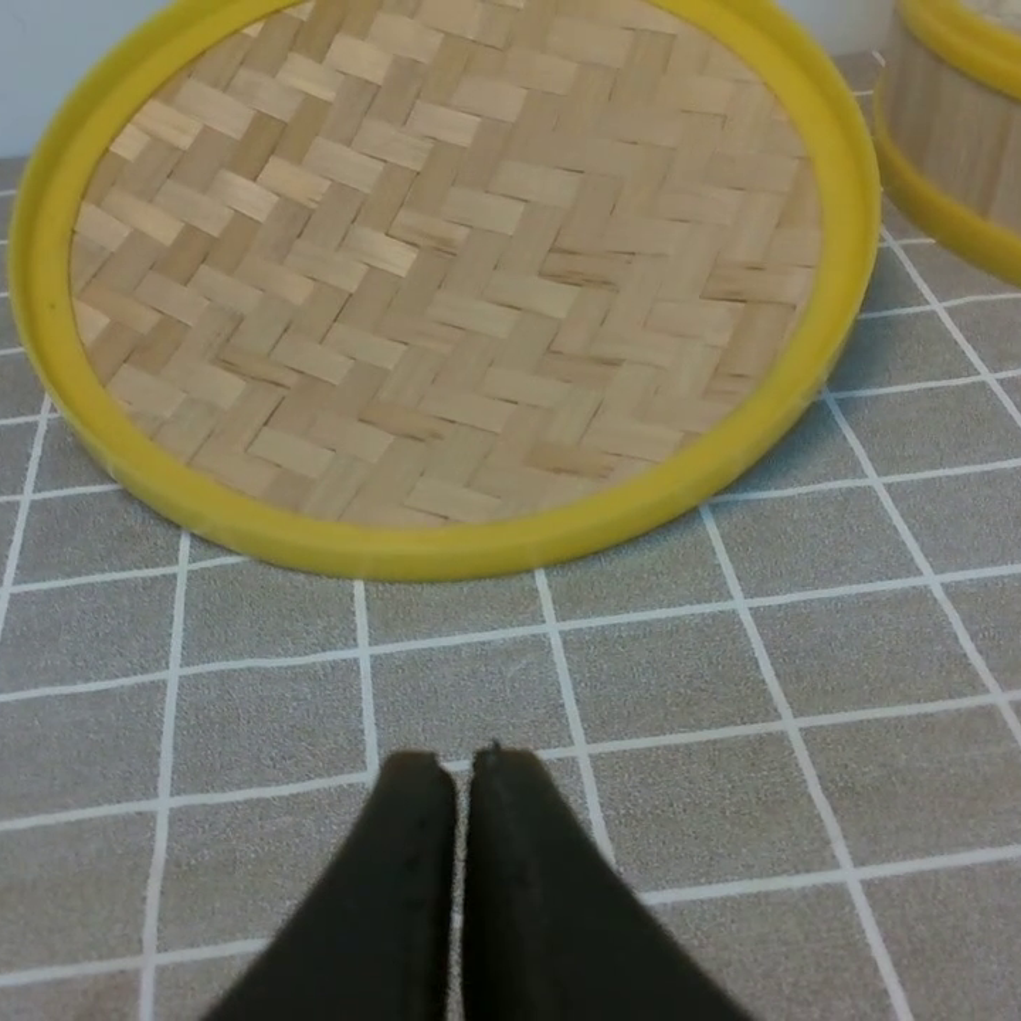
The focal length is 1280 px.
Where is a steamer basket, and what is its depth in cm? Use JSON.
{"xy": [443, 243], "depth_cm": 41.7}
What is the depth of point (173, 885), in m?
0.269
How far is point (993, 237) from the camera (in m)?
0.411
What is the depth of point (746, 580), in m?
0.324
